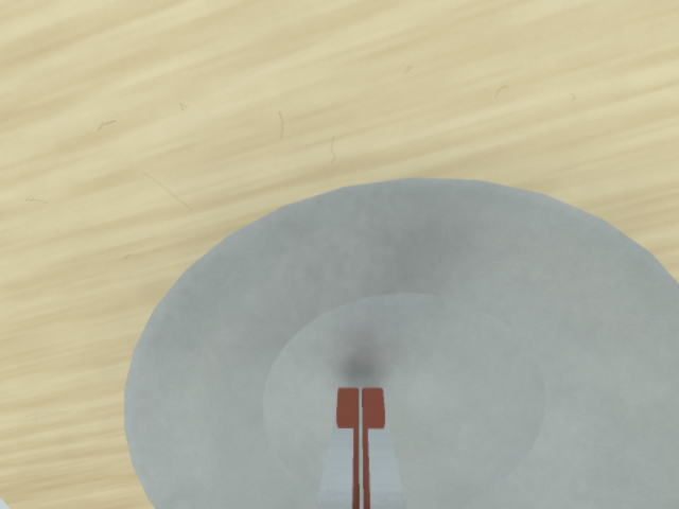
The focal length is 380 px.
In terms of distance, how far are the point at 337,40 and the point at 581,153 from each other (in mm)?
65

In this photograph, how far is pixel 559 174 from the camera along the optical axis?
95 mm

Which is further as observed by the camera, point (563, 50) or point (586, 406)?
point (586, 406)

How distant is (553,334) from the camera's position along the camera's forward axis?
0.10 metres

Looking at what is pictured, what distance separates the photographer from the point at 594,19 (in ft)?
0.27

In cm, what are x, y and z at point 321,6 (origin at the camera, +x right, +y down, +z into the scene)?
(-0.4, -5.5, 8.4)

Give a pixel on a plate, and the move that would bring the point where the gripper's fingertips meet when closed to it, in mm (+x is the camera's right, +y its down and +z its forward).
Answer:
(434,316), offset (21, -25, -6)

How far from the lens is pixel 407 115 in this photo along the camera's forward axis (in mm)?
92

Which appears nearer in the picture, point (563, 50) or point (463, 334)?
point (563, 50)

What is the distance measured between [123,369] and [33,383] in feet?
0.11

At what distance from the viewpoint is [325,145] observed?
9.5cm

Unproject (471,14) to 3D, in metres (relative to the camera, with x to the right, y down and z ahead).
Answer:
(0.029, -0.053, 0.084)

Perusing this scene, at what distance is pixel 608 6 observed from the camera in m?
0.08

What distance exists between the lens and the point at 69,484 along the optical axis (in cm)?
14.3

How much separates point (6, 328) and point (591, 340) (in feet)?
0.56

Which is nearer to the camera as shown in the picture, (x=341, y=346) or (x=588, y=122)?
(x=588, y=122)

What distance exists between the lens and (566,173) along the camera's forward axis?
95 mm

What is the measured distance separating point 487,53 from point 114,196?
100 mm
